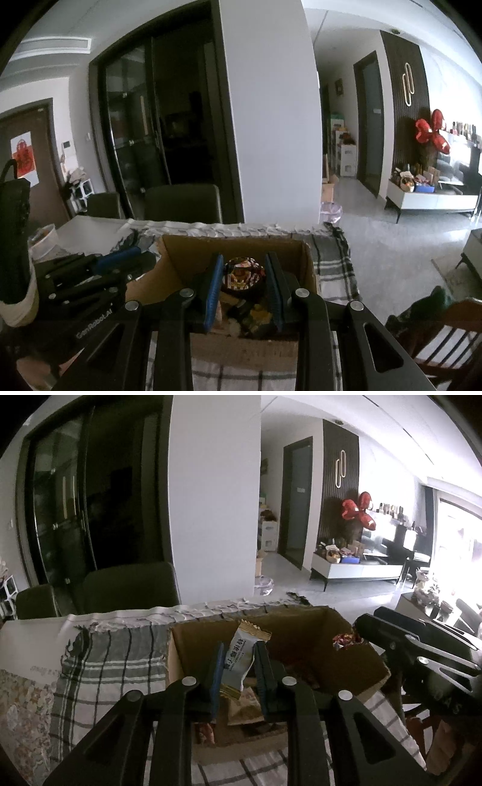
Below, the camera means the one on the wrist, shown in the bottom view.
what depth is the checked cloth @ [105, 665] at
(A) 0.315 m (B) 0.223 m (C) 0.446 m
A

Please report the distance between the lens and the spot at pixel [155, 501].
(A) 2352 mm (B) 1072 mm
B

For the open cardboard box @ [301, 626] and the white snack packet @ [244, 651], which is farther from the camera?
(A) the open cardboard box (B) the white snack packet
A

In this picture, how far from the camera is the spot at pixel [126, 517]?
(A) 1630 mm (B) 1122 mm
B

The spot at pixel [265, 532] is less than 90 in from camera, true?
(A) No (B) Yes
A

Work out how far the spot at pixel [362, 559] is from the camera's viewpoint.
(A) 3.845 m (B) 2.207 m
B

